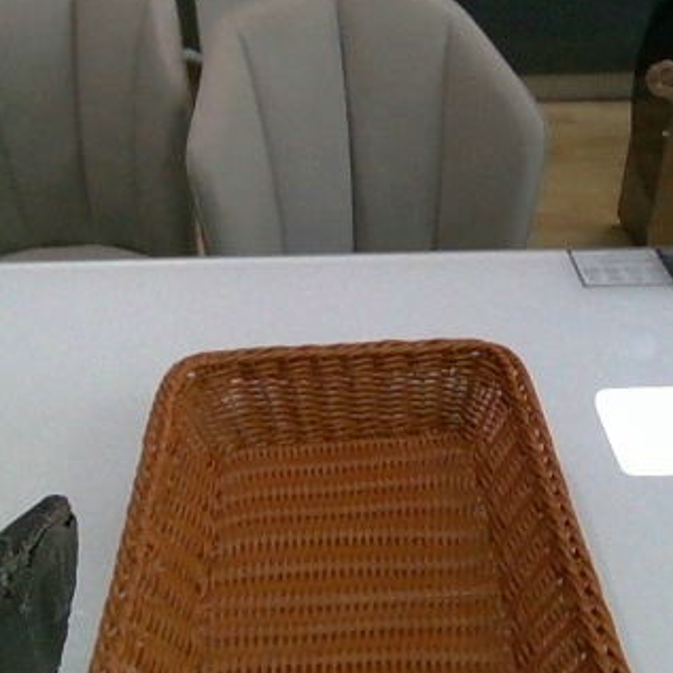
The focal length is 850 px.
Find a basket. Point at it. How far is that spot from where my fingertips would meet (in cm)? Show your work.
Where the fingertips would meet: pixel (422, 524), depth ≈ 10.0 cm
Basket: pixel (359, 633), depth ≈ 45.7 cm
Ahead = object depth - fingertip depth = 45.7 - 10.0 = 35.7 cm
Right of the fingertips ≈ -0.6 cm
Down from the fingertips ≈ 14.0 cm
Straight-line distance = √(ahead² + right² + down²) = √(35.7² + (-0.6)² + 14.0²) = 38.4 cm
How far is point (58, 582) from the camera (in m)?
0.093
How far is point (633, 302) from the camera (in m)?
0.778
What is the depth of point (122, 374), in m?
0.677
